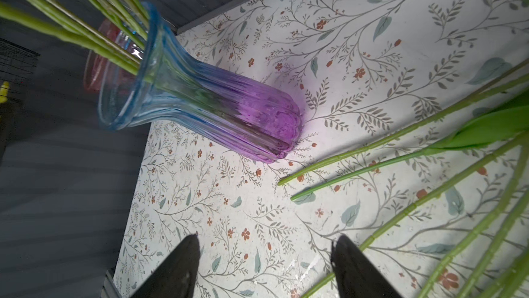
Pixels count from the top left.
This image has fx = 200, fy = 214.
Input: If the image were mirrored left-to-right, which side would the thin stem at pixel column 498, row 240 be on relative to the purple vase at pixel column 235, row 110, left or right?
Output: left
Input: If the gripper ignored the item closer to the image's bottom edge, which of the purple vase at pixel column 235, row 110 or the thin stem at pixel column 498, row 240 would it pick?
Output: the purple vase
